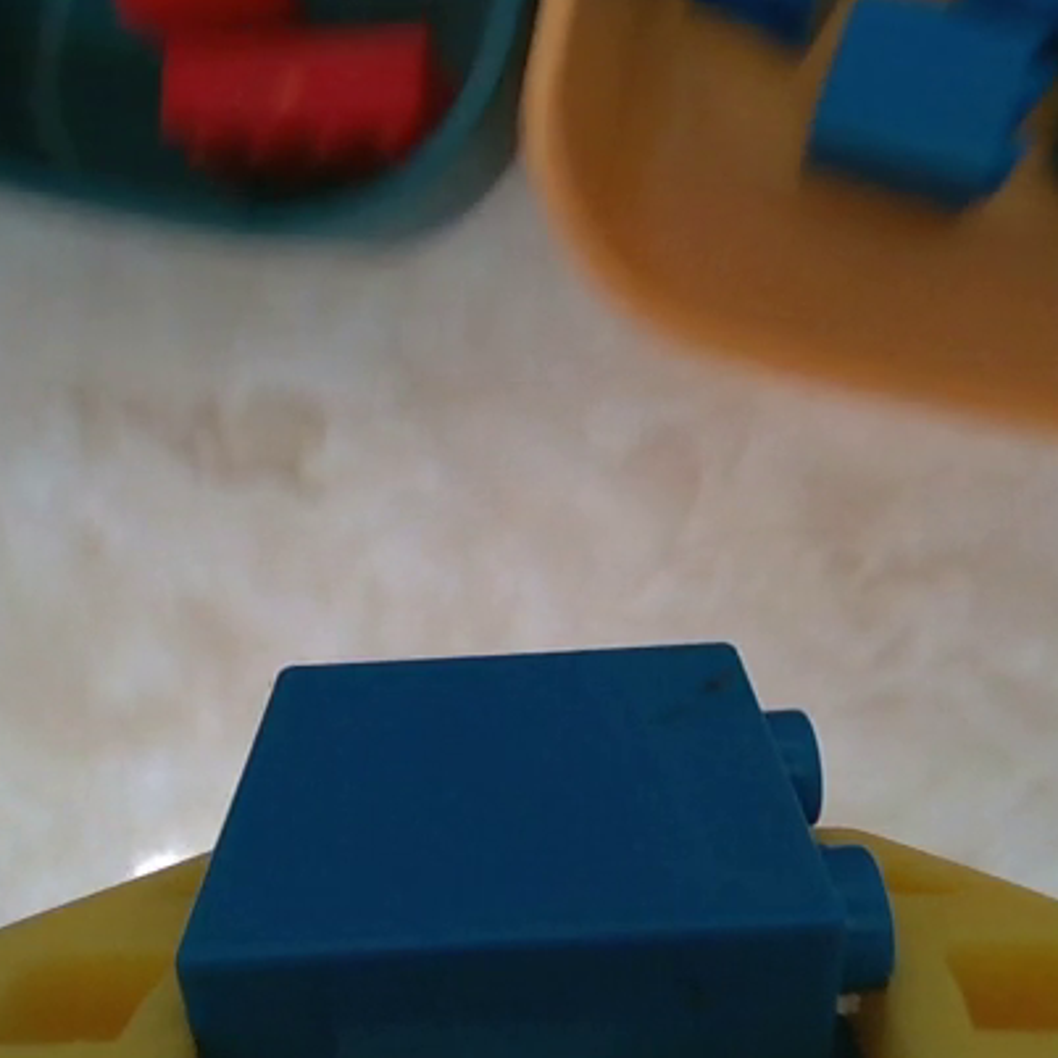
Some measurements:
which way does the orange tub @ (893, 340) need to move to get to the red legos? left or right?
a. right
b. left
b

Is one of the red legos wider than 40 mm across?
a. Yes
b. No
b

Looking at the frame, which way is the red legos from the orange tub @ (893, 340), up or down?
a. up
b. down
a

